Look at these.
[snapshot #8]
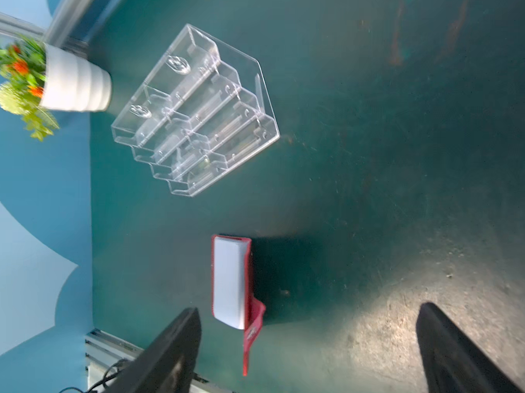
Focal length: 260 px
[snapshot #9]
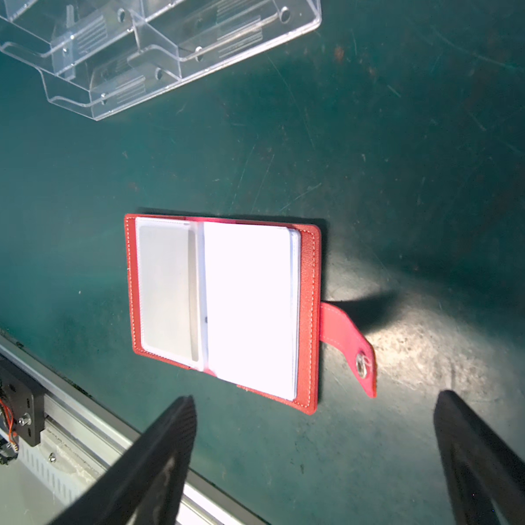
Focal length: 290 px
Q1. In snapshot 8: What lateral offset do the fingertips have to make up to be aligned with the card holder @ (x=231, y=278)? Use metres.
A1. Approximately 0.083 m left.

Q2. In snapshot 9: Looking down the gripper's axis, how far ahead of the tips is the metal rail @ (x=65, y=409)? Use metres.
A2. Looks like 0.148 m.

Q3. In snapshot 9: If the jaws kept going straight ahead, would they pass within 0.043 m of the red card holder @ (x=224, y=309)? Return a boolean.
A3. False

